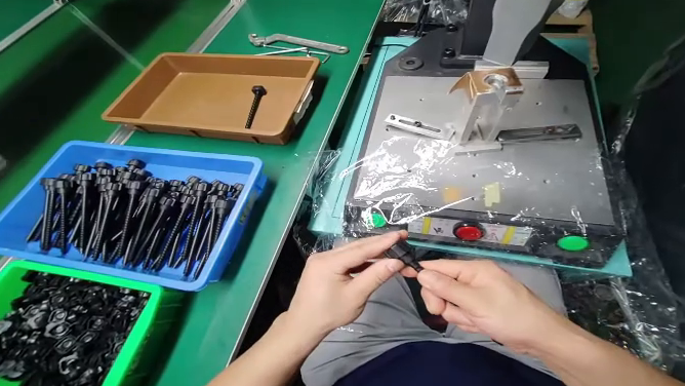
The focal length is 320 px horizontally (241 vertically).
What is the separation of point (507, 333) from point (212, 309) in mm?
371

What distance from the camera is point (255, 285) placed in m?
0.468

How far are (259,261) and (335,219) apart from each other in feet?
0.512

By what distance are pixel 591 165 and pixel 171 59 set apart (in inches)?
32.73

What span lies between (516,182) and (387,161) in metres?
0.195

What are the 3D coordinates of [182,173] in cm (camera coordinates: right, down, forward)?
(-28.0, -4.7, 56.7)

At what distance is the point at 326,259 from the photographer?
303mm

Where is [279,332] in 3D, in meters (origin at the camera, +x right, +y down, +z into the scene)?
(-0.058, 0.168, 0.314)

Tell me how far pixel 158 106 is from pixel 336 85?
38.2 cm

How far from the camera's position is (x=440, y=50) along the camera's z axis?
0.631m

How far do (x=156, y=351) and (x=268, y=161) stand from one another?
374 mm

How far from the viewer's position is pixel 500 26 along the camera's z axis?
278mm

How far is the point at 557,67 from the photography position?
22.02 inches

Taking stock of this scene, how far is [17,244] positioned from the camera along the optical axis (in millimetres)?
543

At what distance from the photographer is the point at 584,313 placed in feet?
1.558

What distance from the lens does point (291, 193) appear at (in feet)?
1.730

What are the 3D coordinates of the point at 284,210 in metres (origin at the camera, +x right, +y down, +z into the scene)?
(-0.092, 0.035, 0.516)

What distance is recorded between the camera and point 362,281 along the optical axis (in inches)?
11.94
